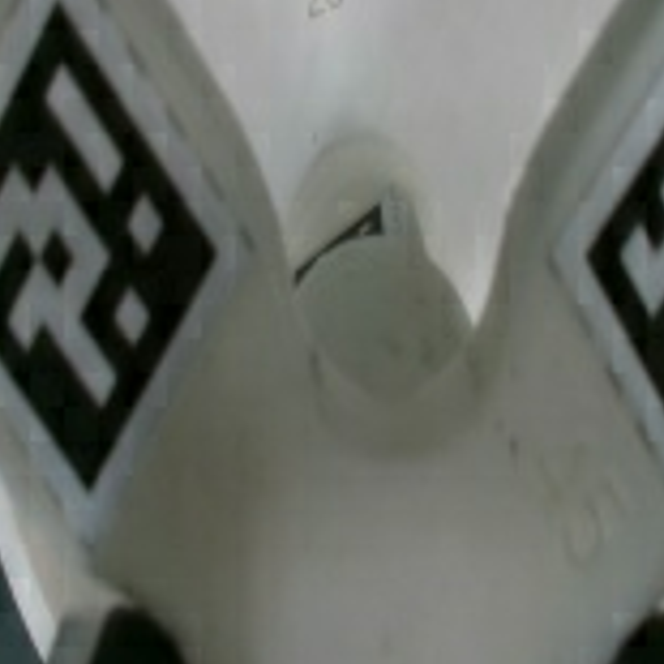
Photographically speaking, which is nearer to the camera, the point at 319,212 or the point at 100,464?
the point at 100,464

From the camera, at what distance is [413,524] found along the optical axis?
2.73 inches

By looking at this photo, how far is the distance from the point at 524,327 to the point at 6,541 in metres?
0.154

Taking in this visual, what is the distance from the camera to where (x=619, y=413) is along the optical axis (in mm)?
66

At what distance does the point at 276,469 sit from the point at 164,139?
0.021 m

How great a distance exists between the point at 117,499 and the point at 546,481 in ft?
0.140

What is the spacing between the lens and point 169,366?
0.215 ft

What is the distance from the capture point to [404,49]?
0.167 m

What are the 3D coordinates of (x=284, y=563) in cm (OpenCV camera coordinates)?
(-0.5, 1.3, 7.0)

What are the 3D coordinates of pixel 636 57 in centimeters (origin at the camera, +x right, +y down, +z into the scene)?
(2.7, -1.4, 6.0)

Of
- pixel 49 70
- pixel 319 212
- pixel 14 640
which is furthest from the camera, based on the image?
pixel 14 640

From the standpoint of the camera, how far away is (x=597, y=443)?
6.6 cm

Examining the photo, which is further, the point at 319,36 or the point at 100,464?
the point at 319,36

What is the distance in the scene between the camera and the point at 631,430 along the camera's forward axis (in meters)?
0.066

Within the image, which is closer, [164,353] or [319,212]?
[164,353]

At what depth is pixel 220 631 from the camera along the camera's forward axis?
0.072 meters

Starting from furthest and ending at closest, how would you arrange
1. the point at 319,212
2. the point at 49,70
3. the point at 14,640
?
the point at 14,640, the point at 319,212, the point at 49,70

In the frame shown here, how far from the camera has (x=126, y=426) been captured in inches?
2.63

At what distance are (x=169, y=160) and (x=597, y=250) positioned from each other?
0.040 meters

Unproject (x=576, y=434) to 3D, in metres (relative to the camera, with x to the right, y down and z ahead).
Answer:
(0.024, 0.006, 0.066)

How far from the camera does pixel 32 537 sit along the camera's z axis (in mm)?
178
